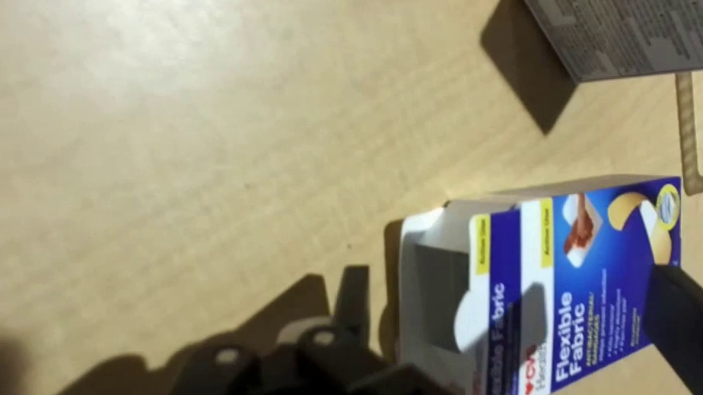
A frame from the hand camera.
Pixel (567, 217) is 0.034 meters above the table.
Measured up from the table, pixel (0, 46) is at 0.000 meters.
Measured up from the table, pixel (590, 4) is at 0.028 meters.
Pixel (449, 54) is 0.000 meters above the table.
